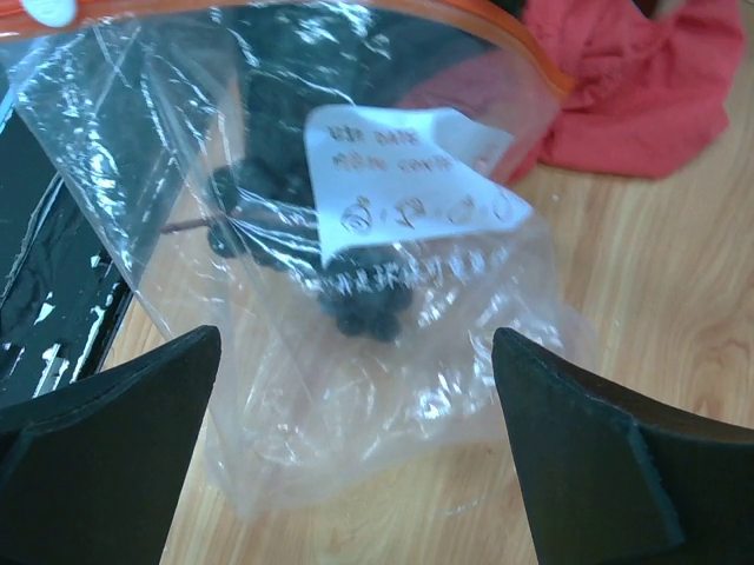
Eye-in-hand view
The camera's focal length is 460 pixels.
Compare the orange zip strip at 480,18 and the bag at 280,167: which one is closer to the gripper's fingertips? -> the bag
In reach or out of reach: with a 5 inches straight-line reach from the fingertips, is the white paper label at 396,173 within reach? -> yes
